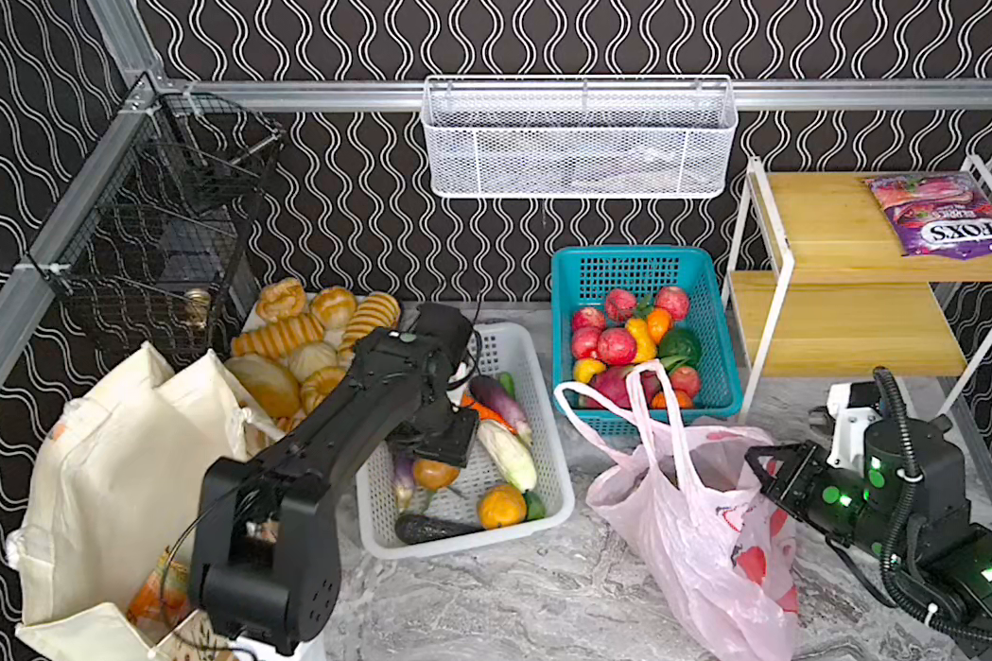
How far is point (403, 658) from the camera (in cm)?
85.9
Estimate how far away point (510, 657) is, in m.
0.861
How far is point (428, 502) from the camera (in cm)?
96.7
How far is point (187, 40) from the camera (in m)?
0.911
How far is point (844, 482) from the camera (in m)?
0.624
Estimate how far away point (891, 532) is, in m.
0.546
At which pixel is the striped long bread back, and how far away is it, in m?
(273, 339), 1.132 m
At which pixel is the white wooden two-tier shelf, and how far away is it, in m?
(834, 273), 0.805 m
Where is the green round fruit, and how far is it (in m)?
(678, 345), 1.095 m
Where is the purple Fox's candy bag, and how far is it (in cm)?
(949, 213), 82.2 cm
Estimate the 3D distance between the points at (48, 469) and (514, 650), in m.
0.542
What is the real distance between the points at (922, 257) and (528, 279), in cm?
63.1
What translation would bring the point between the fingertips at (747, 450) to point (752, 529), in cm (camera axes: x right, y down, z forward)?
1.7, 9.1, 4.4
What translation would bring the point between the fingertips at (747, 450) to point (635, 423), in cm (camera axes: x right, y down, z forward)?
-11.1, -2.6, 4.6
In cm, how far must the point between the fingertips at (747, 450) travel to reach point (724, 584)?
14.0
